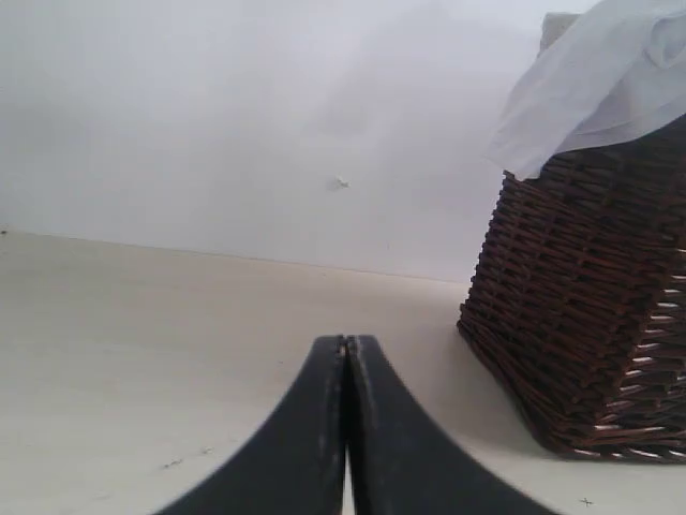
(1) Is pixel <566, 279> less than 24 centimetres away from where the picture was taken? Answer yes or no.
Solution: no
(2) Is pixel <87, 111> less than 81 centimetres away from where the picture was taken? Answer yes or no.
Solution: yes
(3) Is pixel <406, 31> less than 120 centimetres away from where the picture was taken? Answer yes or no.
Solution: yes
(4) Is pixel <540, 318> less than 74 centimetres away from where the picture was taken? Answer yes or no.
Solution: yes
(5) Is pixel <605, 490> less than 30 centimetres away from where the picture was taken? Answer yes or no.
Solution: no
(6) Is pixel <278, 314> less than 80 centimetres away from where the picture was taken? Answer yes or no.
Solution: yes
